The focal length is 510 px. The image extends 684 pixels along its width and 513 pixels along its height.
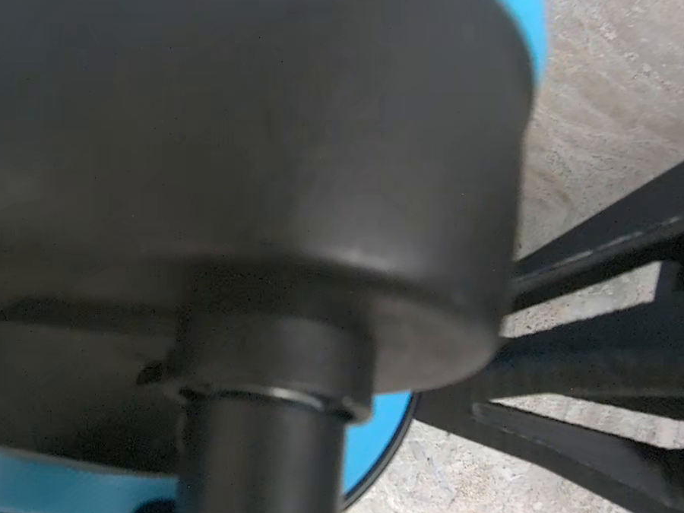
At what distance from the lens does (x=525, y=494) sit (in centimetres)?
24.8

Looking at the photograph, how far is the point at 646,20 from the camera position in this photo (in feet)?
1.139

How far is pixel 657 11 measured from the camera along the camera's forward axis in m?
0.350

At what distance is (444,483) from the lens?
0.243 metres

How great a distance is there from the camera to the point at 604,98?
32.6cm

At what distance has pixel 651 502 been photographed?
13.3 centimetres
